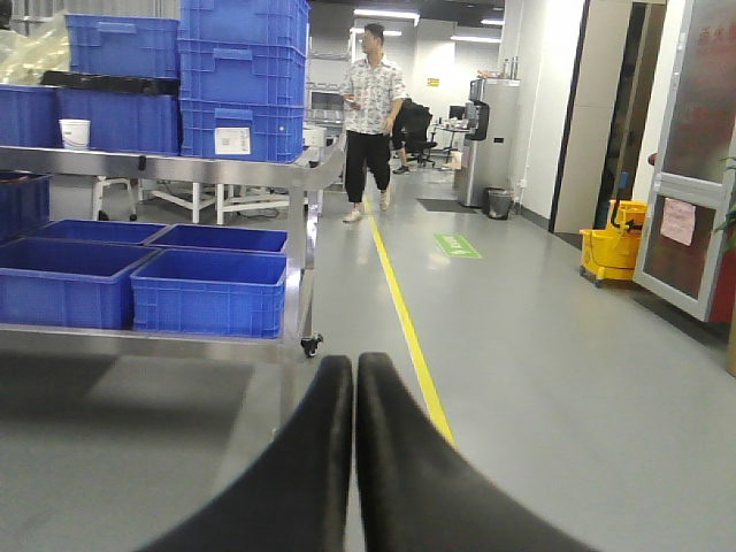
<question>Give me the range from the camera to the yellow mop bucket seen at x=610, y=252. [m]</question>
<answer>The camera is 3.57 metres from the yellow mop bucket seen at x=610, y=252.</answer>
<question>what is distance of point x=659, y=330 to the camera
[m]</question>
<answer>It's about 2.96 metres away.</answer>
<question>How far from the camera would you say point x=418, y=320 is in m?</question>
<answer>2.85 metres from the camera.</answer>
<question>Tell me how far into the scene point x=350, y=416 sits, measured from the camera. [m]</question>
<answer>That's 0.09 metres.</answer>
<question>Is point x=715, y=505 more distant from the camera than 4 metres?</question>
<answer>No.</answer>
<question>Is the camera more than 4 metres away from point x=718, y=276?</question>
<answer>No.</answer>
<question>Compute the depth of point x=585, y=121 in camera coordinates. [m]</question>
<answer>It's roughly 5.00 metres from the lens.</answer>
